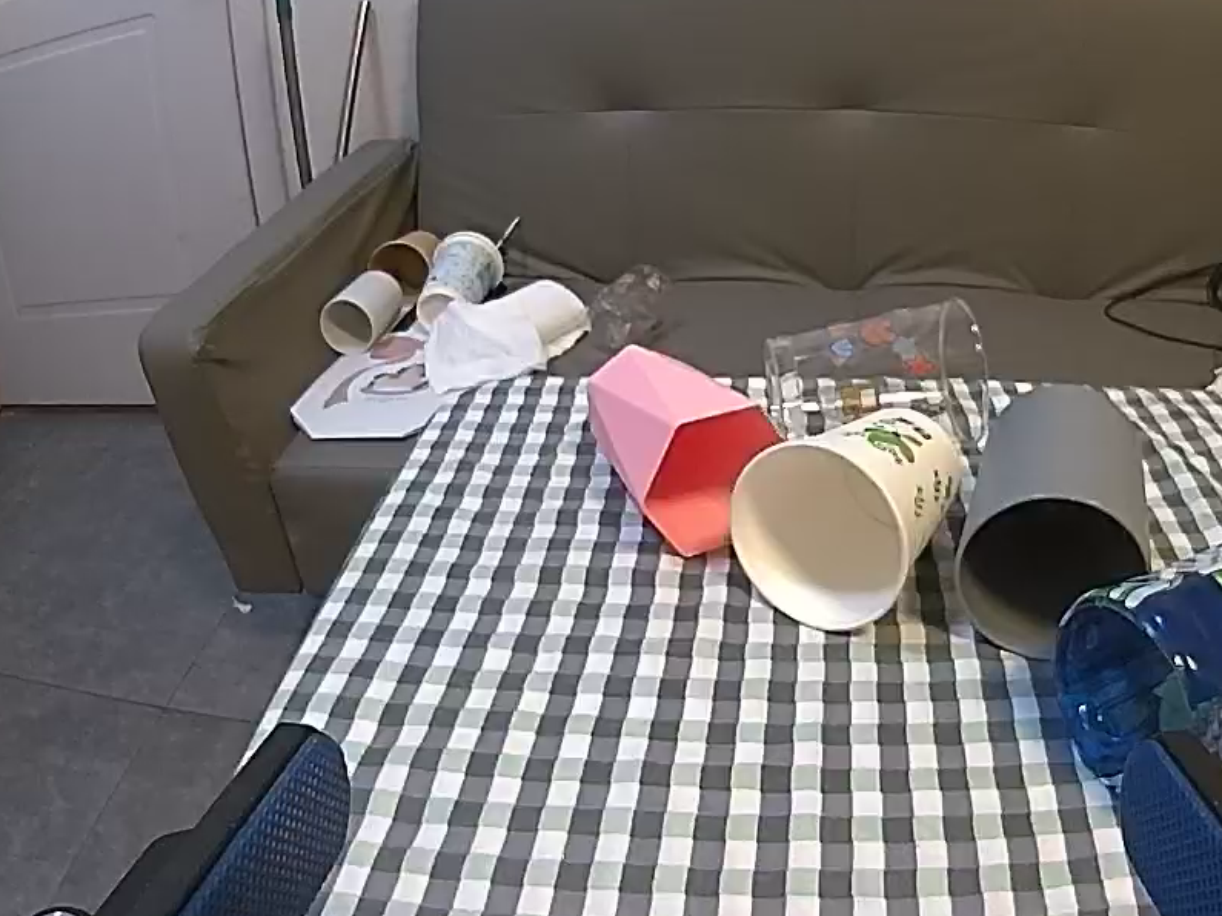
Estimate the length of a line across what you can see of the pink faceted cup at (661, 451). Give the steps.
Real size ≈ 6.2 cm
Opposite edges: (635, 504), (701, 372)
Apparent size = √((701 − 635)² + (504 − 372)²) = 148 px
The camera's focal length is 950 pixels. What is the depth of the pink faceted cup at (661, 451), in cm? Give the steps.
Depth = focal length × real size ÷ apparent size = 950 × 6.2 ÷ 148 = 39.8 cm
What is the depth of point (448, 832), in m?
0.265
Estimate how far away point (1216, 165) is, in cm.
112.2
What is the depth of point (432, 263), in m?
1.114
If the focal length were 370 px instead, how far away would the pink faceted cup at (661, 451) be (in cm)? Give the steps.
Depth = focal length × real size ÷ apparent size = 370 × 6.2 ÷ 148 = 15.5 cm
